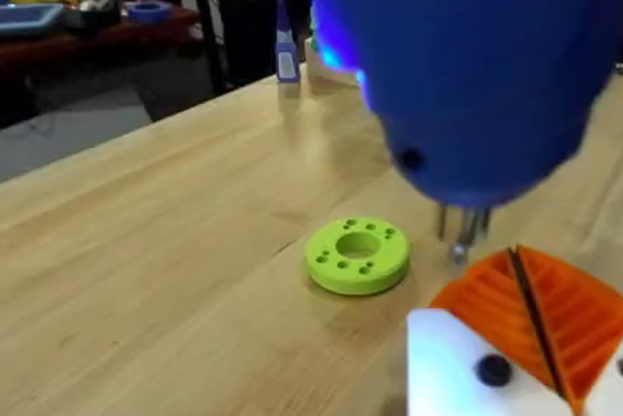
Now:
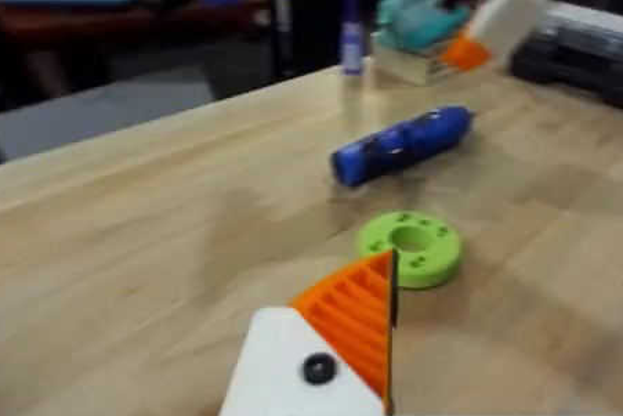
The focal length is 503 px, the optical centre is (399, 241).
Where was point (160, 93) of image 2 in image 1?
[93, 121]
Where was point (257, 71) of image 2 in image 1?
[197, 86]
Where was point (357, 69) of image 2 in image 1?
[293, 77]
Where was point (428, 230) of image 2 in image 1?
[375, 233]
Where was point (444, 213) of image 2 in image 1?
[388, 215]
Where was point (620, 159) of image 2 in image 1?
hidden
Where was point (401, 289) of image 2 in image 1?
[351, 297]
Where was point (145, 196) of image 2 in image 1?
[76, 235]
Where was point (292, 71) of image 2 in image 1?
[231, 84]
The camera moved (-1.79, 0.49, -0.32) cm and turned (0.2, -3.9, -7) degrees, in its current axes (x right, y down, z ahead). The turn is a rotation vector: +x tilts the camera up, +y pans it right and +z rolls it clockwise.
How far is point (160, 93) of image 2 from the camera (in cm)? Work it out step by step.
In image 1: (93, 121)
Lens distortion: small
With the camera's turn undone = (93, 121) rotated by (-0.2, 3.9, 7) degrees = (154, 94)
Shift in x = 154 - 160 = -6 px, too small to triangulate
Estimated depth ≈ 144.9 cm
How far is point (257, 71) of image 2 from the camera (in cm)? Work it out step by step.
In image 1: (197, 86)
Lens distortion: small
With the camera's turn undone = (197, 86) rotated by (-0.2, 3.9, 7) degrees = (255, 71)
Shift in x = 255 - 257 = -2 px, too small to triangulate
Estimated depth ≈ 254.7 cm
